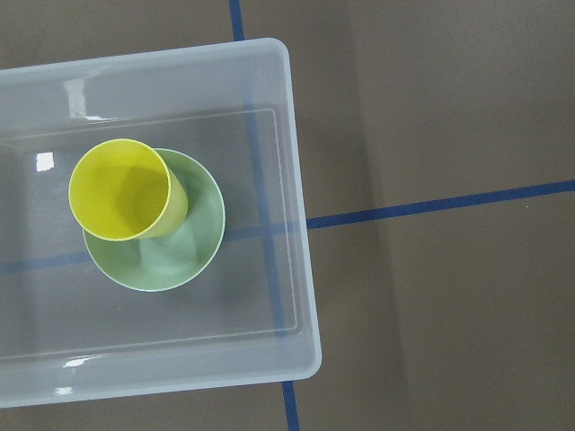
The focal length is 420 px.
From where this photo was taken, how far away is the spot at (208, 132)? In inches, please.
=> 15.8
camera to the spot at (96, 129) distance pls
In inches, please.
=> 15.9
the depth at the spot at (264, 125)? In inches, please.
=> 15.7
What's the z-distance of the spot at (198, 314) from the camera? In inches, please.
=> 15.1
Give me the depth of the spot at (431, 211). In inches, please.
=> 15.3
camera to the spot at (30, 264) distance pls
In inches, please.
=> 15.4
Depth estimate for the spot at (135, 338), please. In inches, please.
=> 15.1
